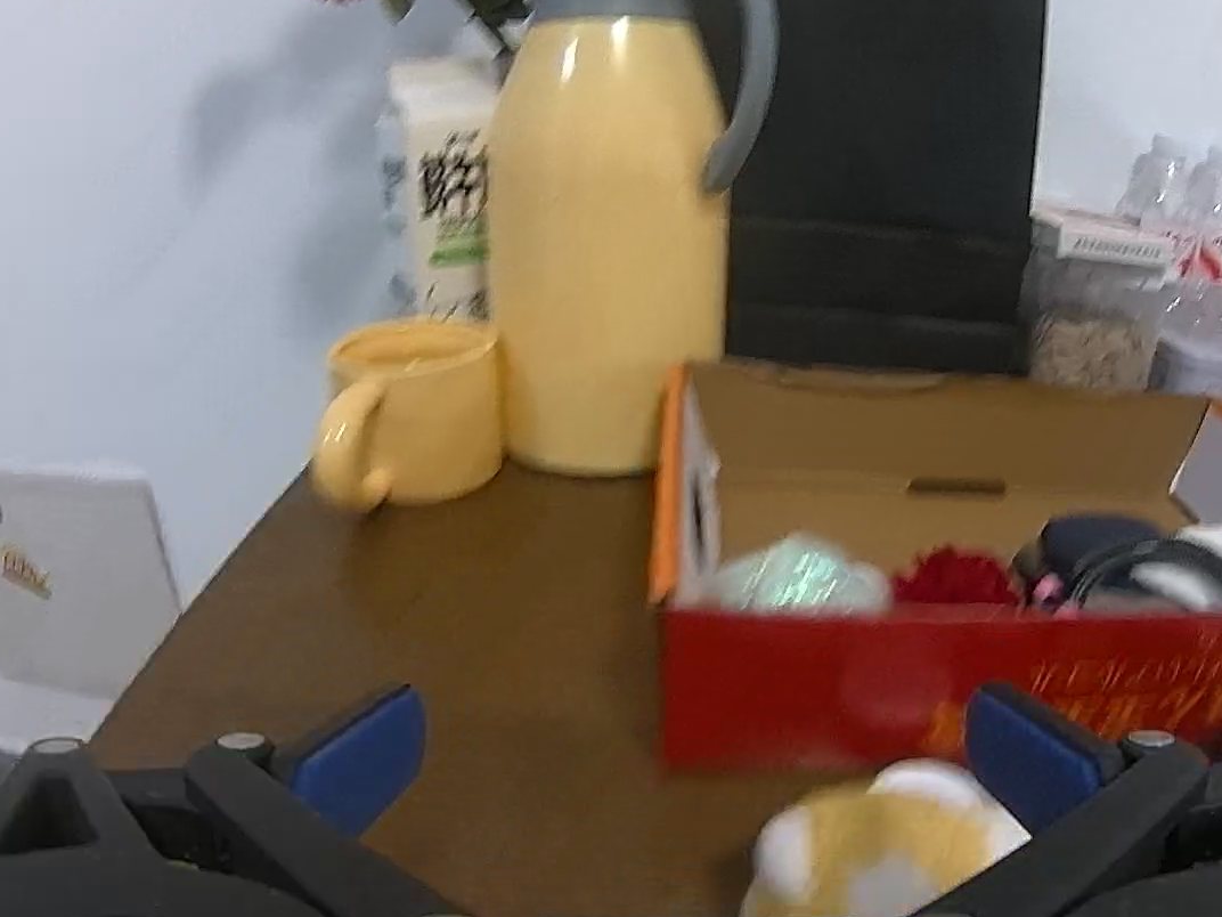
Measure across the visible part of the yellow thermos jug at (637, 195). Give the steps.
Physical size ≈ 13.0 cm
Edges: (489, 168), (725, 212)
Size in pixels = √((725 - 489)² + (212 - 168)²) = 240 px
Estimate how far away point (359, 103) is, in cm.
62.9
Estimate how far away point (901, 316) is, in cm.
59.0
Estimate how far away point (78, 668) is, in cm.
89.2
